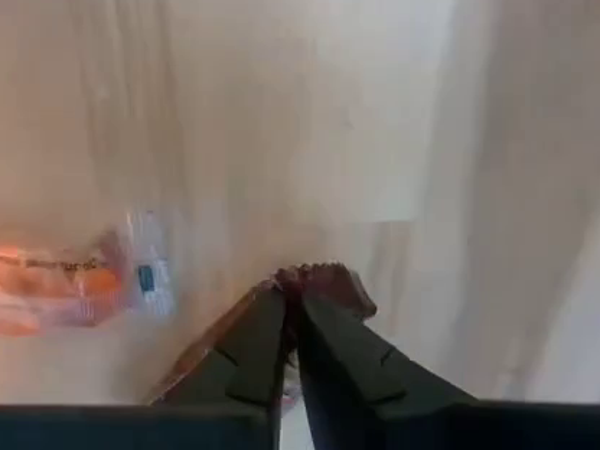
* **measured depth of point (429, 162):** 13 centimetres
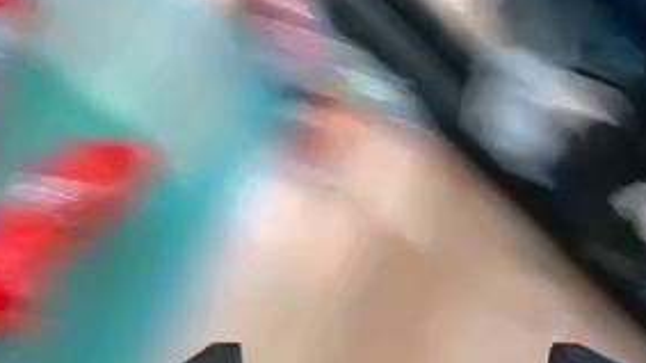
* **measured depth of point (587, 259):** 48 centimetres
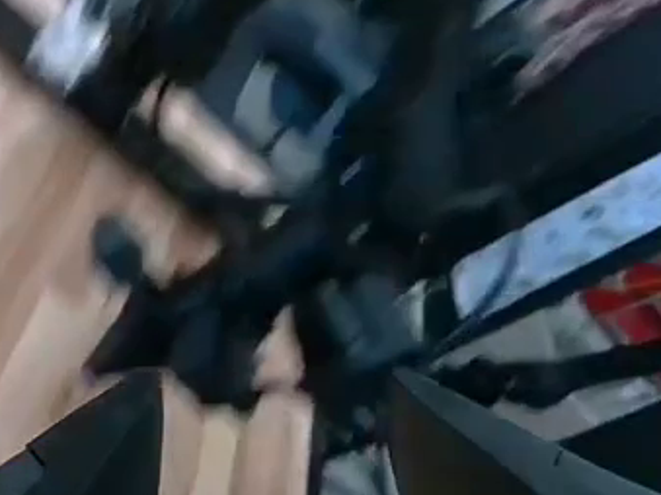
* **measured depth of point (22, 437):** 39 centimetres
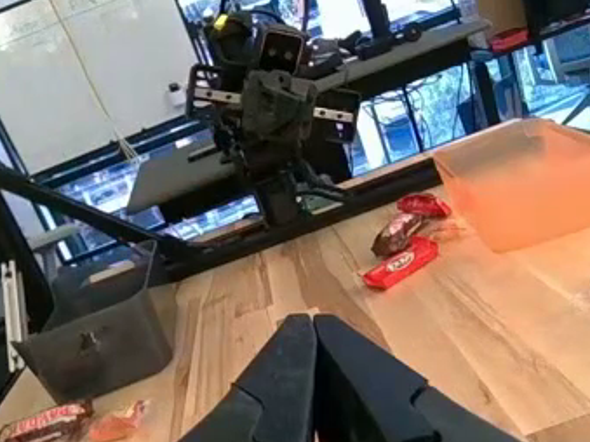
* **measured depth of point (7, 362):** 72 centimetres
